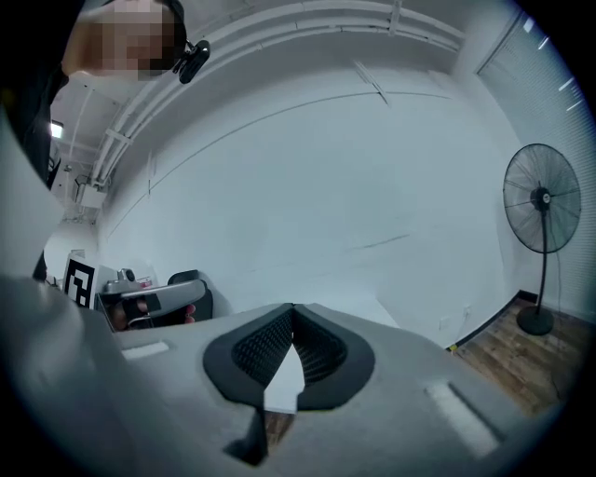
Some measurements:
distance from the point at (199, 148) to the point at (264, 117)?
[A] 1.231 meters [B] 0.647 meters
B

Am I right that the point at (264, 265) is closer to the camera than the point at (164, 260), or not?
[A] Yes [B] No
A

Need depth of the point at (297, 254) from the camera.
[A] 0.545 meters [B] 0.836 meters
B

